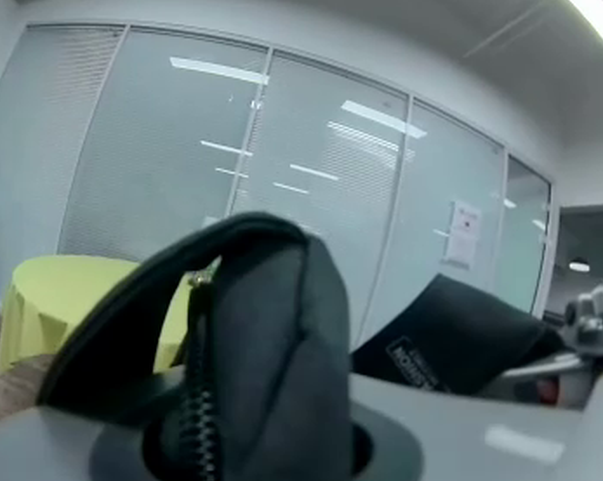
**Question:** What distance separates the surface at [159, 223] from the camera?
A. 2.3 ft
B. 4.9 ft
**Answer:** B

**Question:** Let me know the depth of the surface at [113, 252].
A. 2.1 ft
B. 4.6 ft
C. 3.1 ft
**Answer:** B

**Question:** Estimate how far from the lens the surface at [324, 183] is.
A. 12.6 ft
B. 2.7 ft
C. 27.3 ft
D. 5.8 ft
**Answer:** D

**Question:** Which is nearer to the camera, would you say: the surface at [301, 58] or the surface at [125, 183]?
A. the surface at [125, 183]
B. the surface at [301, 58]
**Answer:** A

**Question:** What depth does the camera see the surface at [32, 105] at?
A. 1.9 ft
B. 3.8 ft
**Answer:** B

**Question:** So how far is the surface at [301, 58] from the surface at [32, 105]?
A. 15.1 ft
B. 10.2 ft
C. 22.3 ft
D. 6.9 ft
**Answer:** D

**Question:** How far is the surface at [113, 252] away from the surface at [125, 183]?
A. 0.8 ft
B. 3.0 ft
C. 1.5 ft
**Answer:** C

